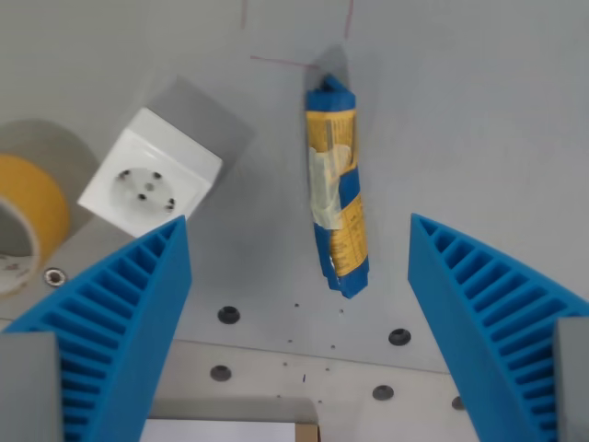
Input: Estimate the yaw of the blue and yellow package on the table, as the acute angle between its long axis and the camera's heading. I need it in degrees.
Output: 8
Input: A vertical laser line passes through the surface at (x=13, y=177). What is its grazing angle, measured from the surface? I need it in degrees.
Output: 1
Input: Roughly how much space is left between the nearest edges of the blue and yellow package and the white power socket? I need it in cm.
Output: 5.9
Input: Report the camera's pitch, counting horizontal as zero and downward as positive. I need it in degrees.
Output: 64
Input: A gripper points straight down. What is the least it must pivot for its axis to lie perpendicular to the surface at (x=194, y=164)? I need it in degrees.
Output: 88
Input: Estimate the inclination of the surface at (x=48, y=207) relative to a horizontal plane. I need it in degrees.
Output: 89
